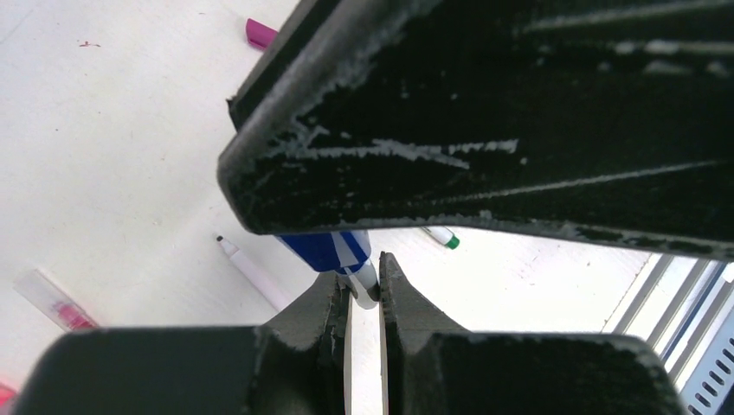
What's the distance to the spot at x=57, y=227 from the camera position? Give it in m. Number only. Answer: 0.231
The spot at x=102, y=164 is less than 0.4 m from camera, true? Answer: Yes
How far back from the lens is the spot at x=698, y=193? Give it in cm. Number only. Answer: 5.5
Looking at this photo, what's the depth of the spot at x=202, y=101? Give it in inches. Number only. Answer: 9.7
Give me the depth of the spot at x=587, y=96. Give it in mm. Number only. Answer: 46
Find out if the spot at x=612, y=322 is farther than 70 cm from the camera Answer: No
